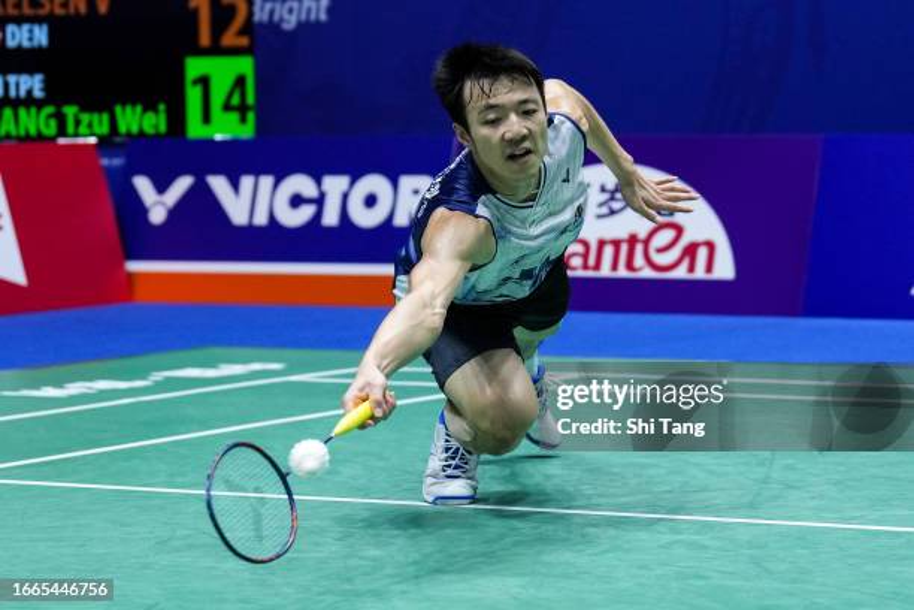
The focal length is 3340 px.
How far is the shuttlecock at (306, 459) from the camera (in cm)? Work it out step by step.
Edge pixels: (287, 458), (330, 457)
Physical span ~ 9.8 cm
Apparent span = sqrt((330 - 287)**2 + (458 - 457)**2) = 43 px
Depth = focal length * physical span / apparent span = 3340 * 9.8 / 43 = 761.2 cm
